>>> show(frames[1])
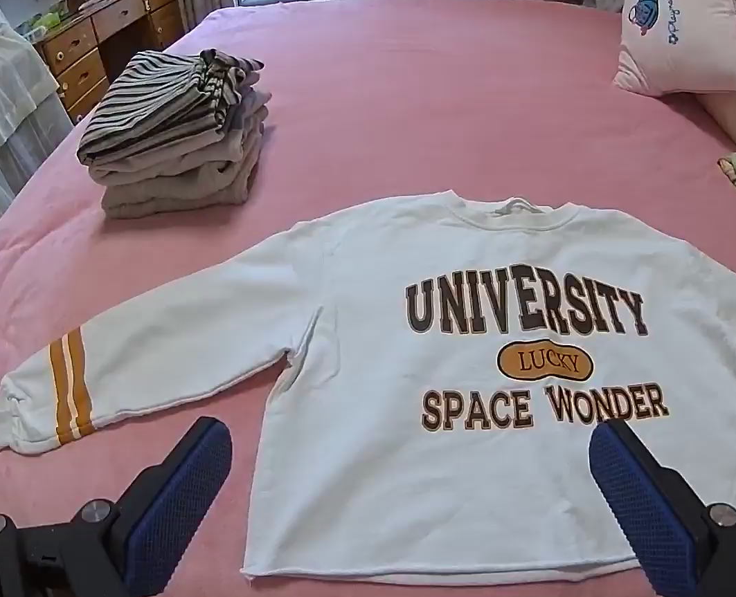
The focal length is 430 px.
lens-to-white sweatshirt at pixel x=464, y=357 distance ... 37.3cm
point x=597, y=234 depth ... 46.9cm
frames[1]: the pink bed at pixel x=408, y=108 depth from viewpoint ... 67.5cm
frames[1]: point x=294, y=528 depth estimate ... 27.7cm
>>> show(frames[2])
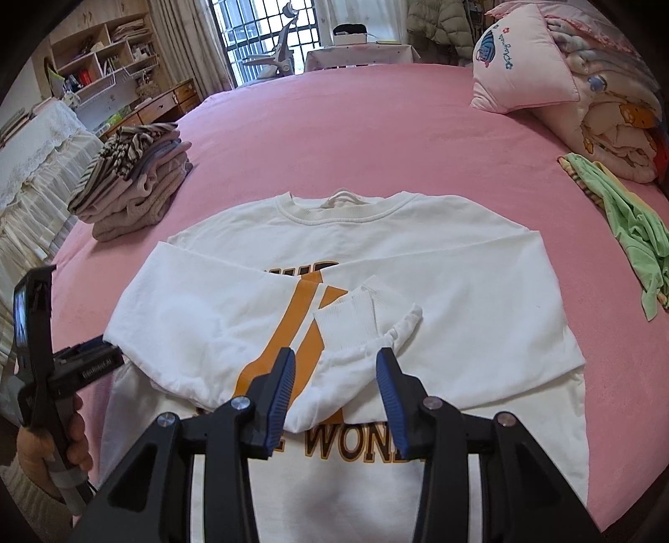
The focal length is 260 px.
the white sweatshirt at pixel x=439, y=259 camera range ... 24.8cm
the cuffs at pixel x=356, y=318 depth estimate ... 20.9cm
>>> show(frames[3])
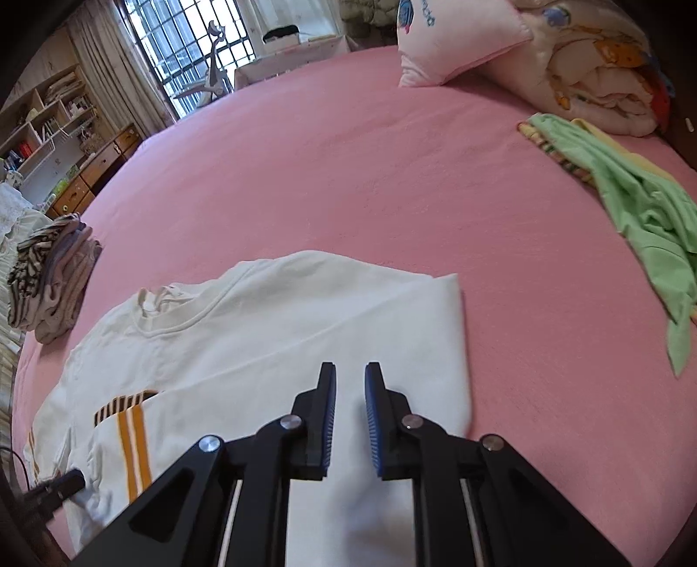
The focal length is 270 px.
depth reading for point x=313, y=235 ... 24.4cm
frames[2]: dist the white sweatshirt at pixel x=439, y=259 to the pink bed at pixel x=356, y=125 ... 38.6cm
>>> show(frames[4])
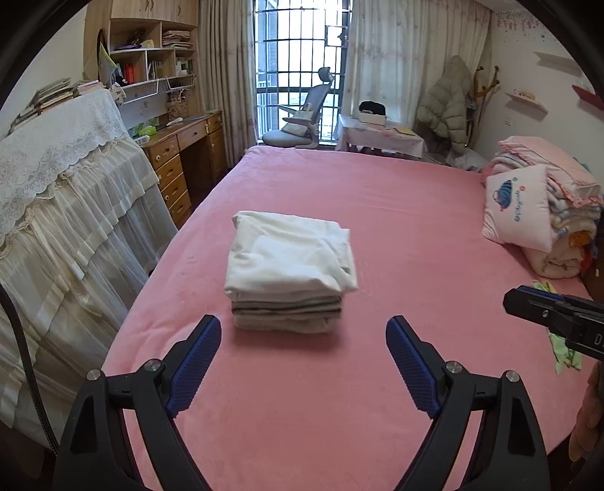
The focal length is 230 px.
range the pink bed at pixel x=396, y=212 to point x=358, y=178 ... 31.7cm
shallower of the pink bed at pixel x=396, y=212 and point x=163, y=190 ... the pink bed at pixel x=396, y=212
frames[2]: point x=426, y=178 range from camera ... 33.7cm
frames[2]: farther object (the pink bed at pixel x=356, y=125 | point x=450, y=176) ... the pink bed at pixel x=356, y=125
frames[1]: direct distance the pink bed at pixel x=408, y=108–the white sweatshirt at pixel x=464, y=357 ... 48.5cm
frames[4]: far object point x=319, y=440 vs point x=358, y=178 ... point x=358, y=178
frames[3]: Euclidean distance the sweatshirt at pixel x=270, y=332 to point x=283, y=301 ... 2.7cm
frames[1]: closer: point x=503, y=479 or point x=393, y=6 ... point x=503, y=479
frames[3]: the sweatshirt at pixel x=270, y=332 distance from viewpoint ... 19.3cm
